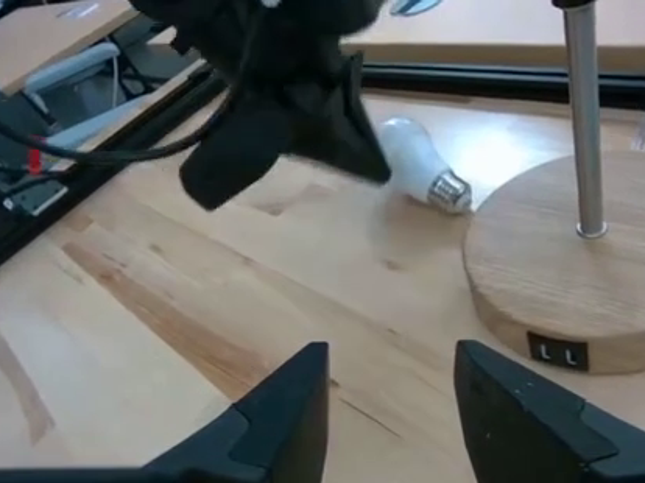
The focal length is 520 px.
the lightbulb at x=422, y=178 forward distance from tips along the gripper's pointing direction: 26.8 cm
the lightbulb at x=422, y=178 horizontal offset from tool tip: 3.4 cm right
